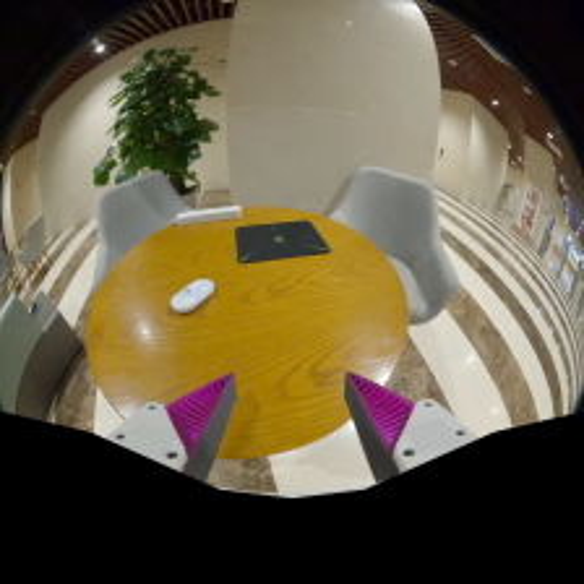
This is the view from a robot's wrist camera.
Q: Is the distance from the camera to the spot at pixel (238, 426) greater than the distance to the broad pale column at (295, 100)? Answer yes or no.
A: no
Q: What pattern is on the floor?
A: Alternating light and brown stripes.
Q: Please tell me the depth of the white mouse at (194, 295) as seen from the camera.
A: 43.2cm
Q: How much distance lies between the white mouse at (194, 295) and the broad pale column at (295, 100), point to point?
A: 108.3cm
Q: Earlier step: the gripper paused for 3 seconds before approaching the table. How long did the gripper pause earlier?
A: The gripper paused for 3 seconds.
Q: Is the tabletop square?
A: No, it's round.
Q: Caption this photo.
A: A gripper reaches toward a wooden table with a closed dark laptop-like item and a small white object on it.
